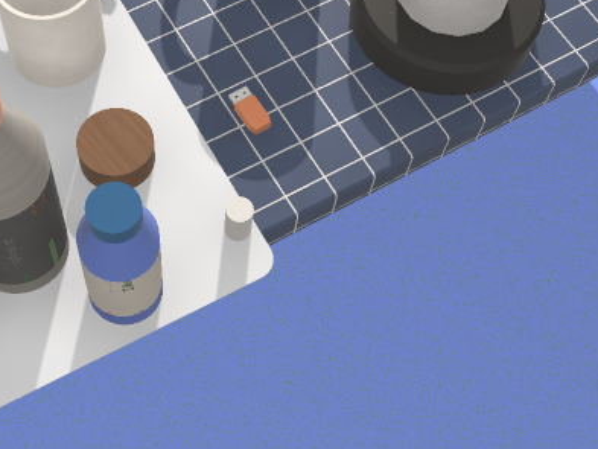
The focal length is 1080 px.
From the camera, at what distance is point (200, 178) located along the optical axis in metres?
0.696

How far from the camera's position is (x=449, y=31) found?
71.6 centimetres

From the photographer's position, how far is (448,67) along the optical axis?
710mm

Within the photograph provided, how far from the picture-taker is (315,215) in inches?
27.96

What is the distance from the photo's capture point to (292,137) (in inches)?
28.20

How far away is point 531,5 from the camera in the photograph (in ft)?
2.415

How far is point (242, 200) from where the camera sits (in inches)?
26.01

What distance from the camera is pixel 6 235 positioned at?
22.69 inches

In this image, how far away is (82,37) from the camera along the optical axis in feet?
2.231
